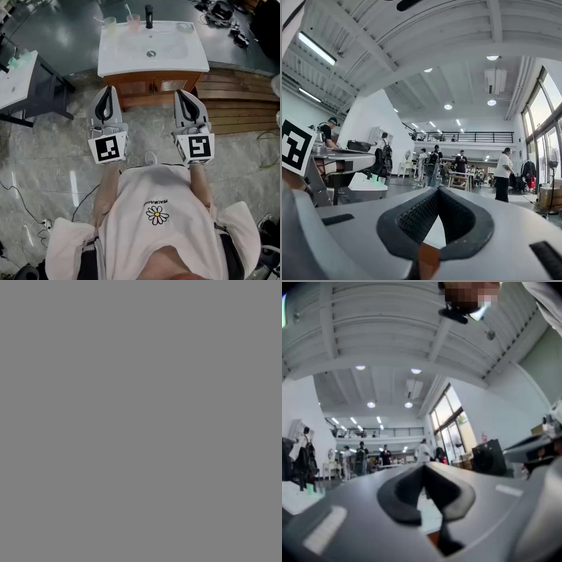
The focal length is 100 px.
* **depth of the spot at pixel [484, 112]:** 5.6 meters
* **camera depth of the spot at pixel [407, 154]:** 5.4 meters
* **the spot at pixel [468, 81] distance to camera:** 4.5 meters
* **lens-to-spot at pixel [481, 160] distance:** 6.1 meters
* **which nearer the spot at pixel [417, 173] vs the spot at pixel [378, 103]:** The spot at pixel [378, 103]
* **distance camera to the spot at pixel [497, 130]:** 5.1 meters
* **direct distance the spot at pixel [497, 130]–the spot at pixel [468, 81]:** 3.6 meters
